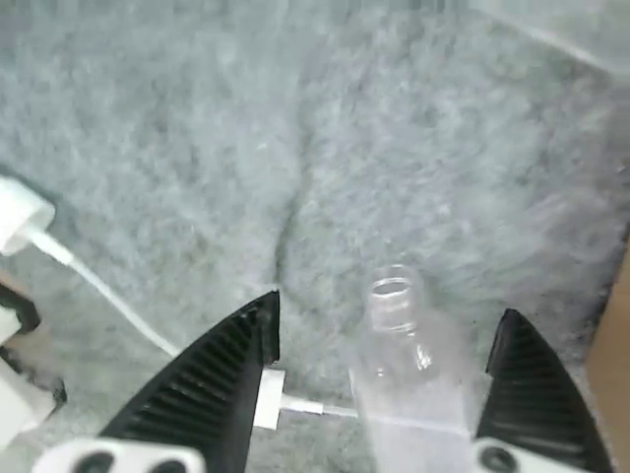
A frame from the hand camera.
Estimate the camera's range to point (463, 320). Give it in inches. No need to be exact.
Roughly 7 inches from the viewpoint.
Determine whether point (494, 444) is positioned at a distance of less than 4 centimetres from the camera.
No.
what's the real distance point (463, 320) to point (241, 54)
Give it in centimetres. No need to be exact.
12 centimetres
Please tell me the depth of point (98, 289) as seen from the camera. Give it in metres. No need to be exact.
Roughly 0.19 metres from the viewpoint.
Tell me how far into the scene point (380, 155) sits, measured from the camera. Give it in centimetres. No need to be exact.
The camera is 14 centimetres from point (380, 155).
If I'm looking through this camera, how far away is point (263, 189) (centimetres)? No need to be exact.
I'd estimate 15 centimetres.
